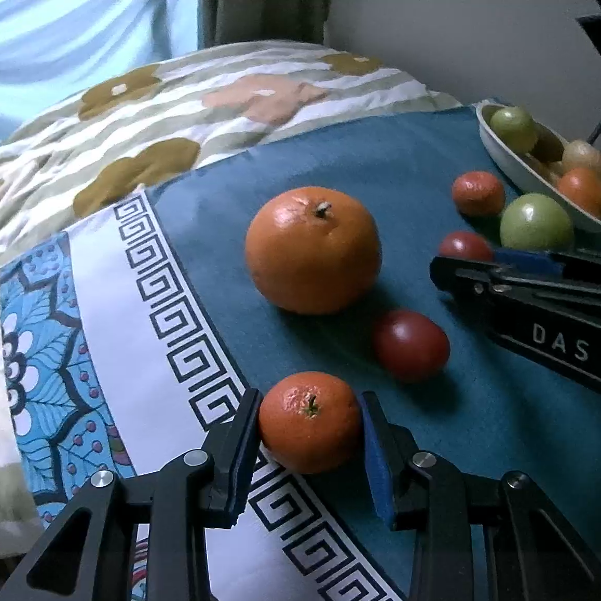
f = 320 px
If a robot told to pick up whichever of the large orange at (311, 249) or the red fruit at (412, 347) is on the right grabbed the wrong one, which did it grab?
A) the large orange
B) the red fruit
Answer: A
With y measured upward from the image's bottom edge, which of the red fruit at (412, 347) or the large orange at (311, 249) comes first when sorting by y descending?
A) the large orange
B) the red fruit
Answer: A
Is the red fruit at (412, 347) the wrong answer to 'which is more to the right in this image, the red fruit at (412, 347) or the small orange at (308, 415)?'
A) no
B) yes
Answer: A
